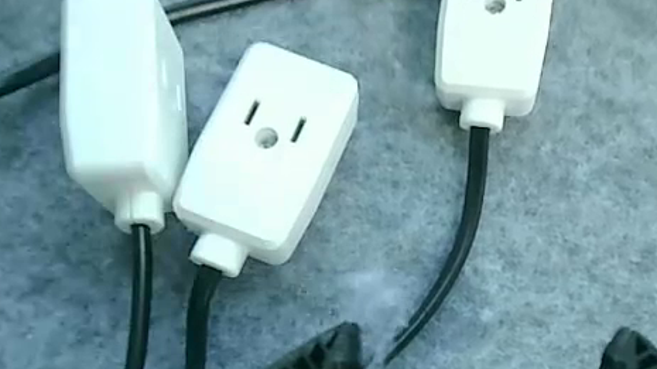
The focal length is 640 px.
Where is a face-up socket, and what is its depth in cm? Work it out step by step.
Position in the image: (267, 151)
Edges: (215, 266), (309, 59)
Apparent span = sqrt((309 - 215)**2 + (266 - 59)**2) = 227 px
True span ~ 5.6 cm
Depth = focal length * true span / apparent span = 640 * 5.6 / 227 = 15.8 cm
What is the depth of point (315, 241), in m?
0.163
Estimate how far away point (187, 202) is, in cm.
14.2
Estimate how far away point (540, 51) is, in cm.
16.9
